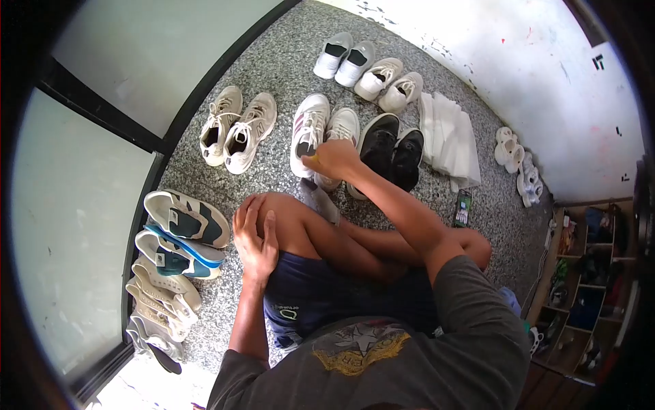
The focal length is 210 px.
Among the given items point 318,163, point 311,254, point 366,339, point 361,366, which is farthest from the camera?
point 318,163

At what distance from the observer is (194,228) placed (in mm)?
473

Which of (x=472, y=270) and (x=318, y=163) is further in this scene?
(x=318, y=163)

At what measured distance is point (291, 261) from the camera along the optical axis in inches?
15.25

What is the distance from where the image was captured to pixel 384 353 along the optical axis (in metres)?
0.25

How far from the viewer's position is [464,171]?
0.68 meters

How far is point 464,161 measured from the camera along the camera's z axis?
2.231 ft

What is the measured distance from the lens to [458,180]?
726 mm

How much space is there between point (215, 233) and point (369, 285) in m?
0.44

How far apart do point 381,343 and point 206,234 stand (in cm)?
50.0

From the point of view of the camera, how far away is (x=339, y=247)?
0.49 meters

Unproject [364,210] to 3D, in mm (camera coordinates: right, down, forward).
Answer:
(103, 10, 642)

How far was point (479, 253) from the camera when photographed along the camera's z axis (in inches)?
18.10

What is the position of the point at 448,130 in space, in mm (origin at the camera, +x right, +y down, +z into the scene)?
(442, -292, 665)

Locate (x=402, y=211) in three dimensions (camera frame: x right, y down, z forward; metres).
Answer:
(0.145, 0.010, 0.412)

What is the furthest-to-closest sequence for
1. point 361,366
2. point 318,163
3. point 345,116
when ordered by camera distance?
point 345,116 → point 318,163 → point 361,366

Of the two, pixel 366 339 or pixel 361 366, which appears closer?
pixel 361 366

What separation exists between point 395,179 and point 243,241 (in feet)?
1.36

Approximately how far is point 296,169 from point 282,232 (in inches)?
10.66

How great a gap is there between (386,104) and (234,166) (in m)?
0.52

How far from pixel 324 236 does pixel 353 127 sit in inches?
13.61

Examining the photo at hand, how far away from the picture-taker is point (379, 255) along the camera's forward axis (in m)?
0.54
